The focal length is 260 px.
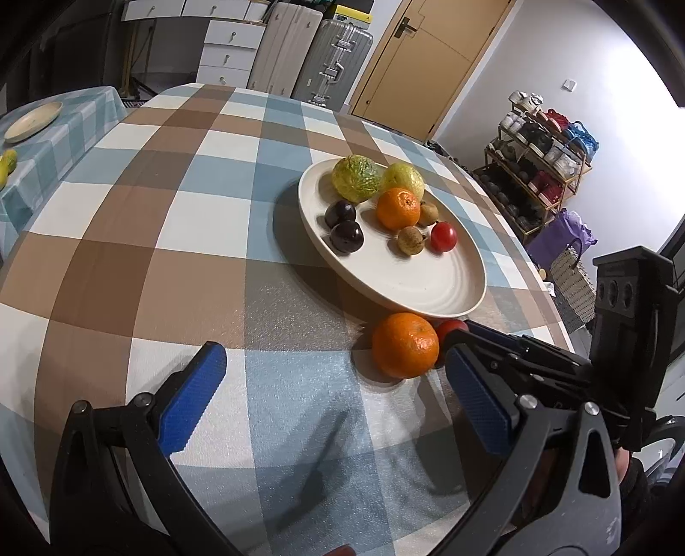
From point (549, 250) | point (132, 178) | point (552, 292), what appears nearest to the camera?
point (132, 178)

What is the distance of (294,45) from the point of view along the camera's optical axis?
1194 mm

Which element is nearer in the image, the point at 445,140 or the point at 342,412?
the point at 342,412

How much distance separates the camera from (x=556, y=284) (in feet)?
2.968

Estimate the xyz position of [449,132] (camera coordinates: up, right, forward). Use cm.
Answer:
(141.3, 118.1, 230.0)

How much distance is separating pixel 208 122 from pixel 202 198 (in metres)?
0.175

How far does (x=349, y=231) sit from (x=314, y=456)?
0.164m

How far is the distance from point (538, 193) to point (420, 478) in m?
1.786

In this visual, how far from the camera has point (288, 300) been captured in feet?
0.589

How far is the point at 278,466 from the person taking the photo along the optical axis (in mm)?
109

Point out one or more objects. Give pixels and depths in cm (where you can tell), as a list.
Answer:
- cream plate (427,287): 23.9 cm
- empty plate (32,122)
- red tomato (449,329): 18.4 cm

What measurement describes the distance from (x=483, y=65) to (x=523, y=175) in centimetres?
154.7

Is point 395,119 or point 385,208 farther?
point 395,119

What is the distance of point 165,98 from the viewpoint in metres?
0.310

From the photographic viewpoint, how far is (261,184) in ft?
0.815

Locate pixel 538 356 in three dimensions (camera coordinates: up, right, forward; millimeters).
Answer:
(-73, 167, 161)

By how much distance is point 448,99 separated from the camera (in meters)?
2.101

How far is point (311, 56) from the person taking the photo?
1271 mm
